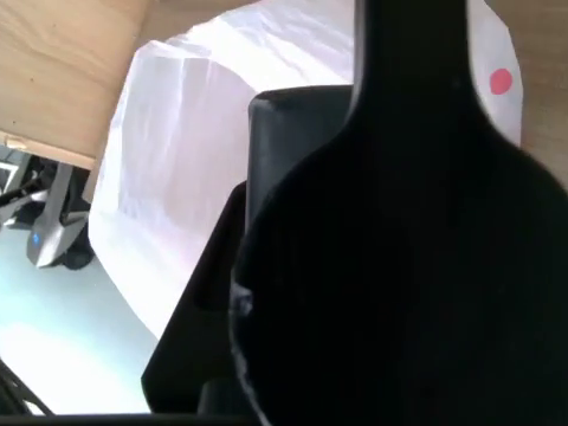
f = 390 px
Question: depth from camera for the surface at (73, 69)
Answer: 558 millimeters.

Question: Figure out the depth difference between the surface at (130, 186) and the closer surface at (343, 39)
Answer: 56 millimeters.

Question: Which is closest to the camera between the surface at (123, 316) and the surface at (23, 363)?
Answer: The surface at (123, 316).

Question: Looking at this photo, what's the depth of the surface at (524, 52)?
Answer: 304 millimeters.

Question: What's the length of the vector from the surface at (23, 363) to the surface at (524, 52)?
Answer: 2343 millimeters.

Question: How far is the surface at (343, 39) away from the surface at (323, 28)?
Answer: 17 millimeters.

